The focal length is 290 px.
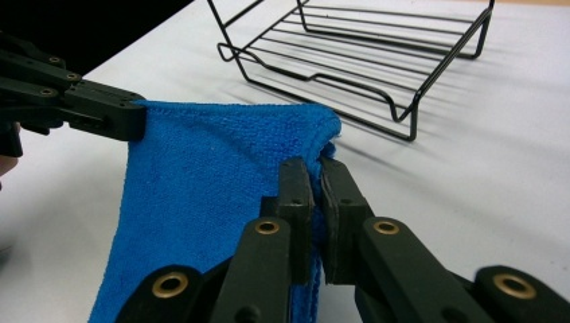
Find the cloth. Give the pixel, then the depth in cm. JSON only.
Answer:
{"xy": [217, 195], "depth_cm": 14.7}

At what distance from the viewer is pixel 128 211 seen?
0.171 meters

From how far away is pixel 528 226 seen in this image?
0.156 m

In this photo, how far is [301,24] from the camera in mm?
378

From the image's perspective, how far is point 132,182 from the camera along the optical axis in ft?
0.571

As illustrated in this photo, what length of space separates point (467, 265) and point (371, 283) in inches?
4.59

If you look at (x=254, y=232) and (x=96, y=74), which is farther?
(x=96, y=74)

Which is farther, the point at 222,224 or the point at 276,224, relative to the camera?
the point at 222,224

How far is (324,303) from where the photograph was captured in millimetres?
162

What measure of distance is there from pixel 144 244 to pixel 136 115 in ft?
0.238

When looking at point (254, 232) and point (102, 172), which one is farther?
point (102, 172)

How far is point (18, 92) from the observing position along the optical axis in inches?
5.78

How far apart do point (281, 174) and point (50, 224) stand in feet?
0.959

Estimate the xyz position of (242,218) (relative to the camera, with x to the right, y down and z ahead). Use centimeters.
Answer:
(-1.9, 2.7, 13.5)

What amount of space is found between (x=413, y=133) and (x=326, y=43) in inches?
6.99

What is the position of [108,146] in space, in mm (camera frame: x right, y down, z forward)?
(-202, -17, 334)

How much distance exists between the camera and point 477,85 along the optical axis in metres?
0.229

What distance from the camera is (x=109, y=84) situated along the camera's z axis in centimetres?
44.5
